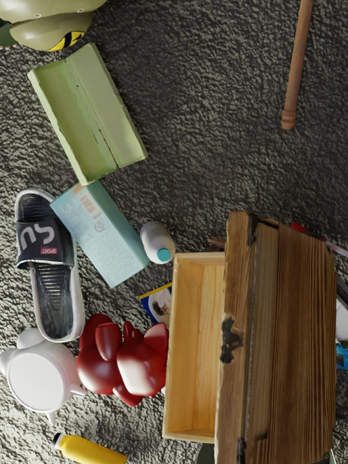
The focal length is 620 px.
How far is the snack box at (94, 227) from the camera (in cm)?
100.8
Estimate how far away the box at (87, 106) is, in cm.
93.1
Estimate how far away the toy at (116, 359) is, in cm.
103.4
